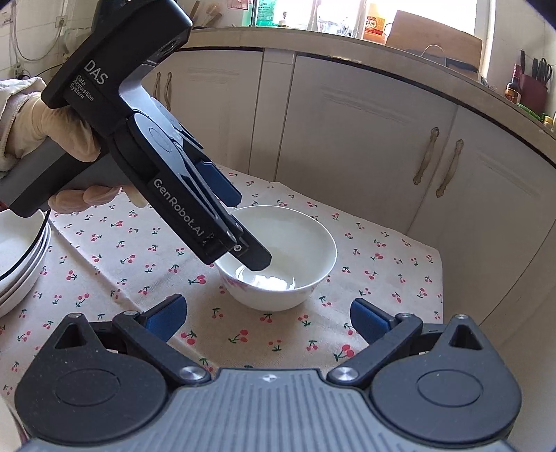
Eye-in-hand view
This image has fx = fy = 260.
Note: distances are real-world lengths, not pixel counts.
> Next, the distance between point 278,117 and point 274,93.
Approximately 3 inches.
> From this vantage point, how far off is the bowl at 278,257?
Approximately 11 inches.
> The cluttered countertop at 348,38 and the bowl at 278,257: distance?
Approximately 18 inches.
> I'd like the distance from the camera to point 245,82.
Approximately 23 inches.
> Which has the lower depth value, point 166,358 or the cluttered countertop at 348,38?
Point 166,358.
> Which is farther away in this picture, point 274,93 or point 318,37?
Point 274,93.
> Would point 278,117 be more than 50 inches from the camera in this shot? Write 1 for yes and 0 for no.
0
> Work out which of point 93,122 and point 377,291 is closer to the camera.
Point 93,122.
